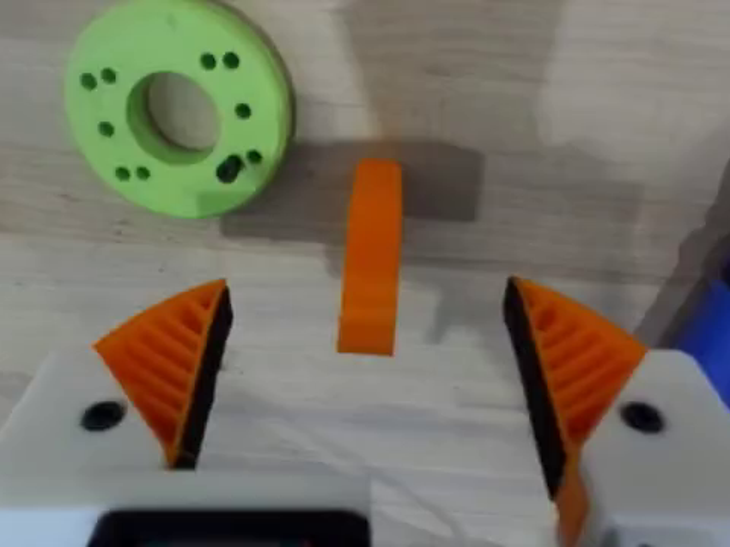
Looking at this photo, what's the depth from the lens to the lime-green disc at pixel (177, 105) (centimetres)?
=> 23.7 centimetres
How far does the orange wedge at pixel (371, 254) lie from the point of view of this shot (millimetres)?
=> 195 millimetres
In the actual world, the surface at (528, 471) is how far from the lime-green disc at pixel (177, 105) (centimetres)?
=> 28.7 centimetres
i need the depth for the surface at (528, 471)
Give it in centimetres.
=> 34.5 centimetres
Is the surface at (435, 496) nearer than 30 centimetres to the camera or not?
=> no
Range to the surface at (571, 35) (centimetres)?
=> 21.7 centimetres
